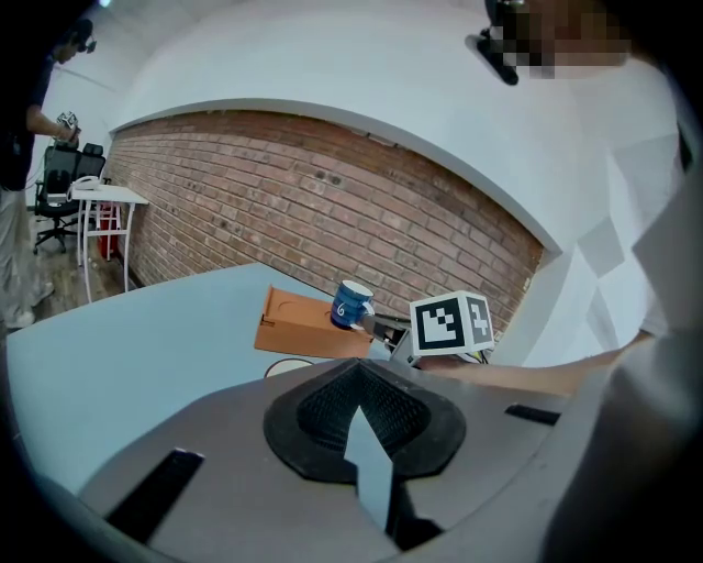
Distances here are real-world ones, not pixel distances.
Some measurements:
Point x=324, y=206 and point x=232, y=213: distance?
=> 0.453 meters.
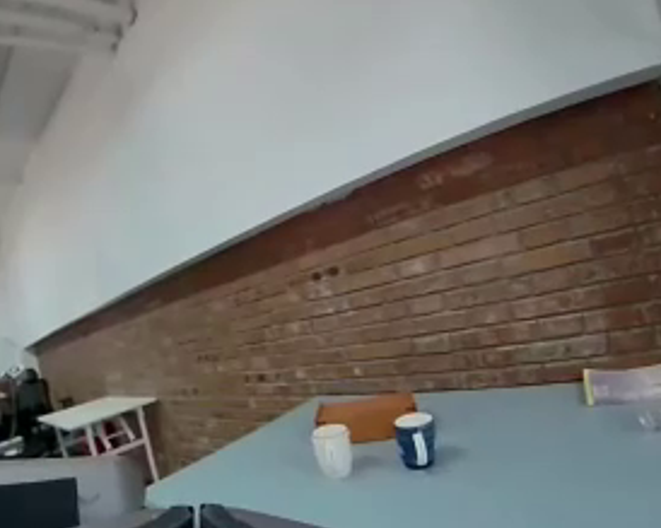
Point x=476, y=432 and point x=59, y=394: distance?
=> 3.935 meters.
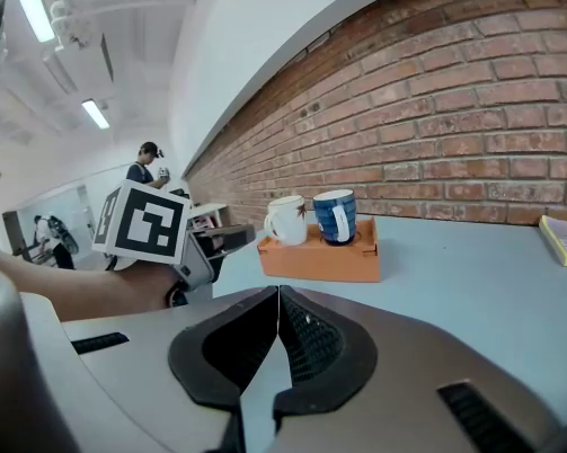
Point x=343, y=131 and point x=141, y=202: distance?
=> 0.614 meters.
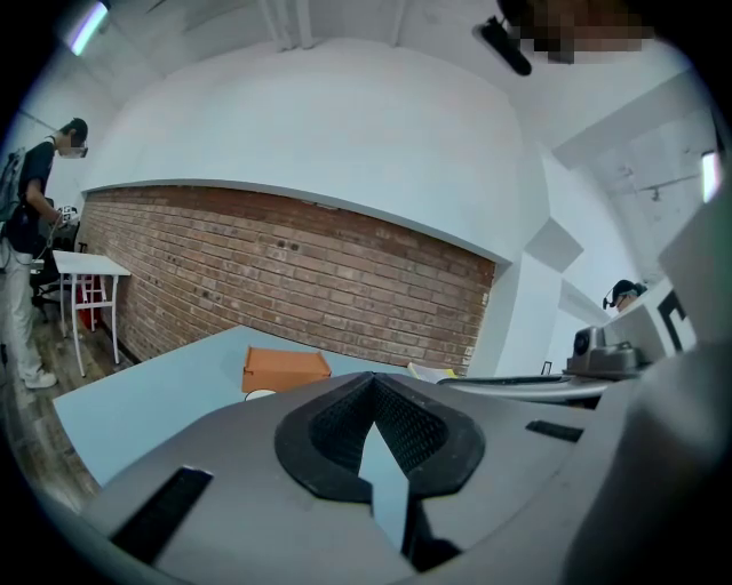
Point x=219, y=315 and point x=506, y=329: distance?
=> 1.432 meters.
